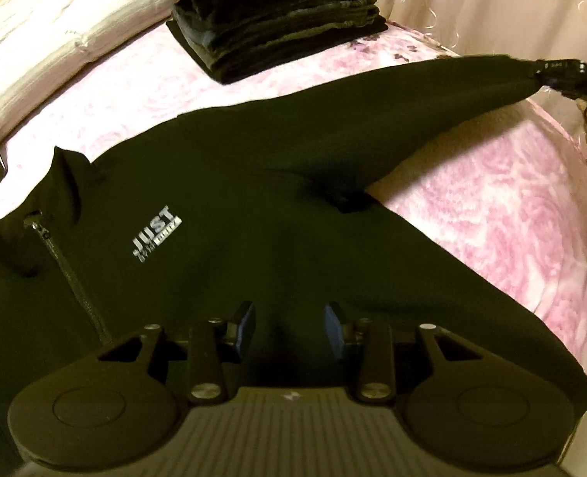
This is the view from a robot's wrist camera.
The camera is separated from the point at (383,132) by 9.6in.
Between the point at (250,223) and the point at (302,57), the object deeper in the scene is the point at (302,57).
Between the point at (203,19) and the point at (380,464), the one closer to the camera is the point at (380,464).
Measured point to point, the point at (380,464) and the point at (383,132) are 10.0in apart.
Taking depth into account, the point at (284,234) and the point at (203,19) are 12.4in apart.
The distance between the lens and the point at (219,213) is 9.2in.
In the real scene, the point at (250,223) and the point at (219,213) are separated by 1.2in, point to point.
